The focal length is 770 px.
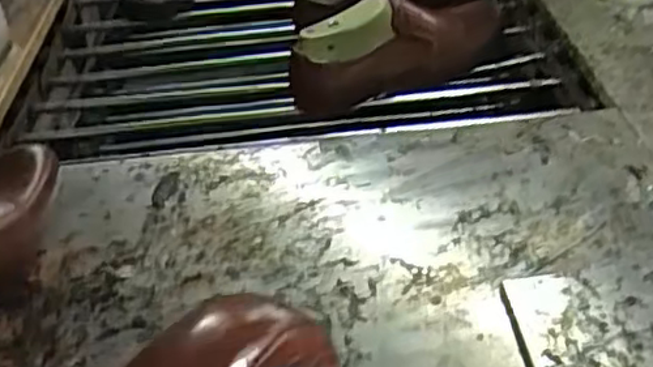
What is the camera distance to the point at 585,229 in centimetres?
55.6

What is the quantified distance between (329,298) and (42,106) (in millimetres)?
547

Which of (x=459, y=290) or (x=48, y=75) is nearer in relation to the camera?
(x=459, y=290)

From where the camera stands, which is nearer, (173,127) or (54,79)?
(173,127)

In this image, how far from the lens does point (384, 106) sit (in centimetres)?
82.5

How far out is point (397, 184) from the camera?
617 mm

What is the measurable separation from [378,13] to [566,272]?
0.369 metres

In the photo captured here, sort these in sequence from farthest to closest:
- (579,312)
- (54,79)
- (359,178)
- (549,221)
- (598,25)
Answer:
(54,79) → (598,25) → (359,178) → (549,221) → (579,312)

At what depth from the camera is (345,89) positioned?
832mm

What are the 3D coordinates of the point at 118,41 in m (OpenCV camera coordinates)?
(-0.271, -0.186, 1.013)

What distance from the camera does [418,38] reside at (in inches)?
32.52

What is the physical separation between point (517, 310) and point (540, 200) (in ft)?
0.398

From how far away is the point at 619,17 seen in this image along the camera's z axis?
817 millimetres

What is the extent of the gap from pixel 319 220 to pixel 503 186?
148 millimetres

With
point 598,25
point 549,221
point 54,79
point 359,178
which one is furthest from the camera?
point 54,79

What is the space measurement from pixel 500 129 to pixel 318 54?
0.694 feet

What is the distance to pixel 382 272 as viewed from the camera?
541mm

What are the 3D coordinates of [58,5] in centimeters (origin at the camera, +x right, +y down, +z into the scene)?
(-38.2, -25.4, 111.1)

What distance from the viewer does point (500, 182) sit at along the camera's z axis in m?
0.610

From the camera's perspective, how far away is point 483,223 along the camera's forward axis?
0.571m

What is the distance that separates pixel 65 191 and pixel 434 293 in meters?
0.325

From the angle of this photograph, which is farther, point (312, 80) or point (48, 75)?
point (48, 75)

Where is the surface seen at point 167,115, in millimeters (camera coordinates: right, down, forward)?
(-178, -77, 878)
